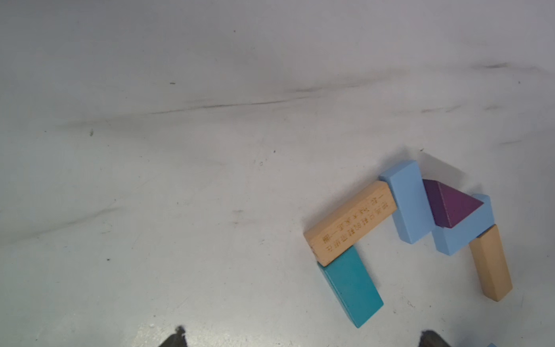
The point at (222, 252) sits 18.6 cm from the camera.
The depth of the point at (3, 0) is 14.7 cm.
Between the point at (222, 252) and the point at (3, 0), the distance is 17.1 cm.
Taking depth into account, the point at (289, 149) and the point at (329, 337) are 15.1 cm apart.
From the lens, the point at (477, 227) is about 23.4 cm away.
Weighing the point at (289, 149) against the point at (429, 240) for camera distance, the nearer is the point at (289, 149).
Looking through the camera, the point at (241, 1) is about 17.9 cm away.
